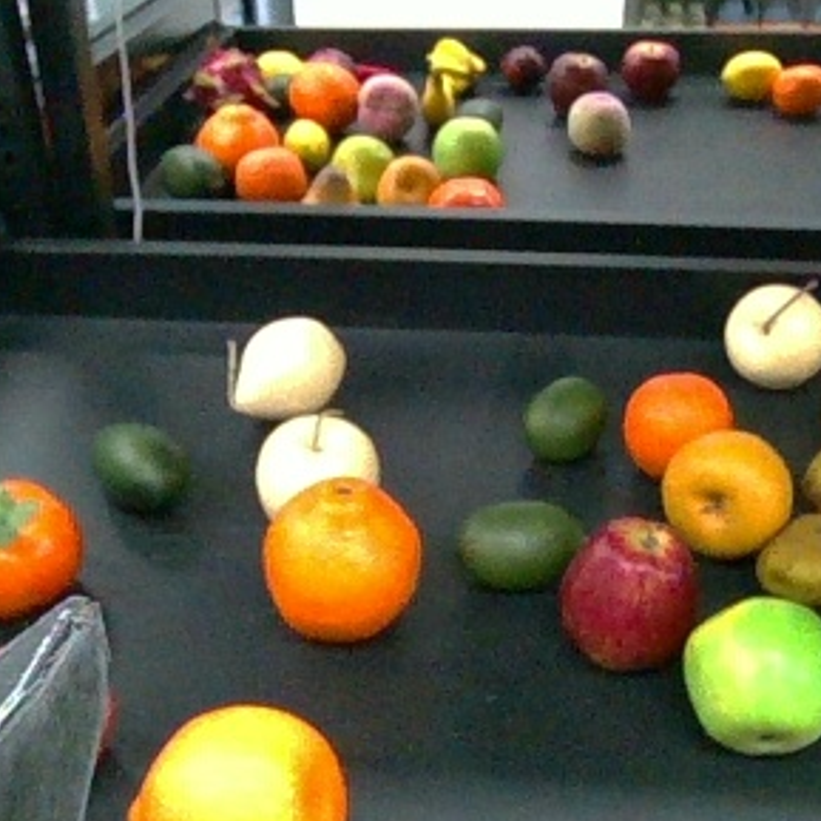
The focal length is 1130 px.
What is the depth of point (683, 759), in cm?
61.8
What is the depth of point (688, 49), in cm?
191.1
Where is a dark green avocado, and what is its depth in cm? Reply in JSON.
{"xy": [143, 467], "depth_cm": 78.0}
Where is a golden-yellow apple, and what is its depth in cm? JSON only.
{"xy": [725, 495], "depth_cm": 74.0}
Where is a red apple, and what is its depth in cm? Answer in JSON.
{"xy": [632, 595], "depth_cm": 64.5}
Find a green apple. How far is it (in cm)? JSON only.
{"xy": [768, 671], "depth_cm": 58.8}
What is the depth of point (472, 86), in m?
1.795
